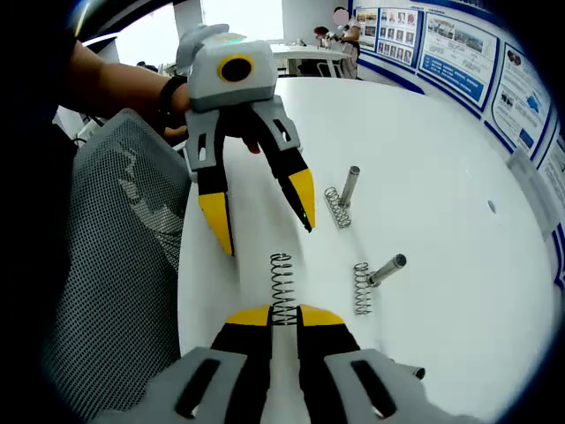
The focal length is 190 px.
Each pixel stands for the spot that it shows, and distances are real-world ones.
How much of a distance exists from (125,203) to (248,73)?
0.633 ft

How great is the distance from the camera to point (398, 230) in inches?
7.95

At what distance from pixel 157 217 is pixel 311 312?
8.58 inches

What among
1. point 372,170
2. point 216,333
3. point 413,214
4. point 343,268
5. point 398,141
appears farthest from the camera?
point 398,141

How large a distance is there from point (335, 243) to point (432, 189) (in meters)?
0.209

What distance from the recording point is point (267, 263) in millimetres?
186

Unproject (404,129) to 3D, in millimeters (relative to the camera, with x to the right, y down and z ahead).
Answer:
(288, -215, 347)

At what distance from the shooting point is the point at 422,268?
17.2 cm

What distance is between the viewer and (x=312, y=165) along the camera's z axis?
0.873ft

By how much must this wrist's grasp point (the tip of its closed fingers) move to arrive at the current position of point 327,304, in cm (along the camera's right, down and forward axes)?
(3.5, 2.0, 3.6)

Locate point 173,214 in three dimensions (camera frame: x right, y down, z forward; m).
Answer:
(-0.160, -0.005, 0.232)

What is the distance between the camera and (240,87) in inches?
4.76

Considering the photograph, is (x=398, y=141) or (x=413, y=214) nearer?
(x=413, y=214)

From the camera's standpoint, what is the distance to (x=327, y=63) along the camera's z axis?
1.471 metres

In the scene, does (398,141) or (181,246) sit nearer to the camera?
(181,246)

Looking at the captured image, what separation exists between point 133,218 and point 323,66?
239.8cm

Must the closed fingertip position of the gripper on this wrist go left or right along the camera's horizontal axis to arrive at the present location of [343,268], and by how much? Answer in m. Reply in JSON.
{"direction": "right", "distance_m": 0.056}

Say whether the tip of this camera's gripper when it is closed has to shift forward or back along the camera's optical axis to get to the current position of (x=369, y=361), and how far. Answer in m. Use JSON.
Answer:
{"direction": "back", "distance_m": 0.080}

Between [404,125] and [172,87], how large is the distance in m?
0.488

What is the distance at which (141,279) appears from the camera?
153mm

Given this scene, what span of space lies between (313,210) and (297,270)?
6.9 cm

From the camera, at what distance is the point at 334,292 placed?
0.167 m

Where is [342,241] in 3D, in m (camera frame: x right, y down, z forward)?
(0.063, 0.026, 0.197)

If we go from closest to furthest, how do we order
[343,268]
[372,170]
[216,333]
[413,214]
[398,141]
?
1. [216,333]
2. [343,268]
3. [413,214]
4. [372,170]
5. [398,141]

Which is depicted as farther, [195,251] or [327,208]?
[327,208]

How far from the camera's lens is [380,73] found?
85.34 inches

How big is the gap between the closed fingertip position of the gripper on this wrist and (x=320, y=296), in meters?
0.051
